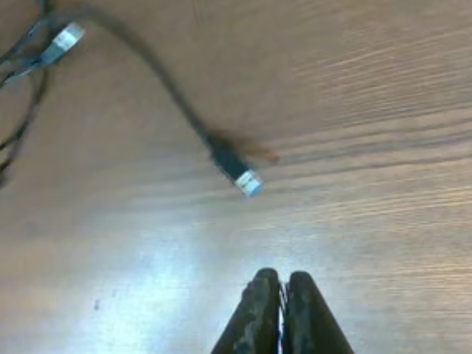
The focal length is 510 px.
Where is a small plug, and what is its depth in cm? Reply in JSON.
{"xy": [237, 171], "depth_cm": 34.2}
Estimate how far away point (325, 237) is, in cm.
33.4
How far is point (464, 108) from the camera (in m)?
0.270
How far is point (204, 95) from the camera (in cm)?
33.6
